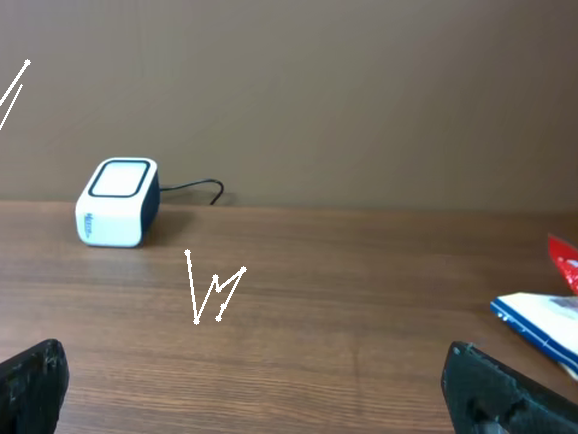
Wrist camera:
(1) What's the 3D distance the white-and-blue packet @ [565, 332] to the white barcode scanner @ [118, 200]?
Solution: 0.487 m
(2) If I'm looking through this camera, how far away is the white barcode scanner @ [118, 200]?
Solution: 0.488 m
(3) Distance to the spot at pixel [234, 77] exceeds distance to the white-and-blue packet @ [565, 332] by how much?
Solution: 0.221 m
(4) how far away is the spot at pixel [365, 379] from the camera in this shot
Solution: 0.329 m
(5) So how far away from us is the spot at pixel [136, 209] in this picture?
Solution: 0.486 m
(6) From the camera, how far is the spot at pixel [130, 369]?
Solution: 0.323 m
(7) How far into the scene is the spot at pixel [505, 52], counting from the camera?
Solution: 0.555 m
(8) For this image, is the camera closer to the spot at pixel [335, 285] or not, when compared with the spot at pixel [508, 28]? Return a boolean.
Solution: true
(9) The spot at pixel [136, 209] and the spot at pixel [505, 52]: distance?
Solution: 0.538 m
